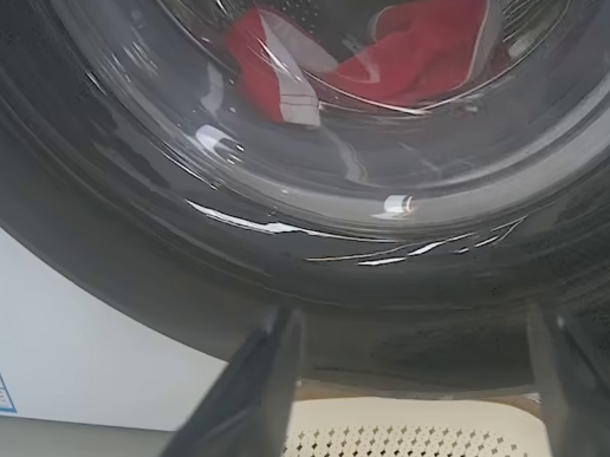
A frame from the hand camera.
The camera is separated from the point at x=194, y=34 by 36.1 centimeters.
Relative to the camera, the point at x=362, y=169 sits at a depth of 36.2 centimeters.
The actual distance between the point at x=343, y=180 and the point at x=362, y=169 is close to 1.4 centimeters.
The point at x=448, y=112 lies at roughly 36.0 centimeters from the camera.
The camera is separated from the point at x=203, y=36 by 36.2 centimeters.
